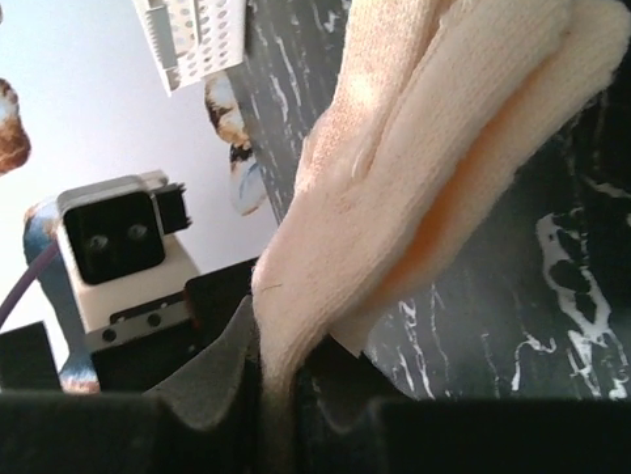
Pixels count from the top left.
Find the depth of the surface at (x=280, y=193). 591 mm
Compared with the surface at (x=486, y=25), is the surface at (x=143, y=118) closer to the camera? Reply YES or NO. NO
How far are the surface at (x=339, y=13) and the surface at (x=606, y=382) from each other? 205 mm
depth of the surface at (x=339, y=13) 265 mm
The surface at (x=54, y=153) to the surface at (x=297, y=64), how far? 450 mm
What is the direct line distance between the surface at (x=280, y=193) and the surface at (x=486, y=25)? 506 mm
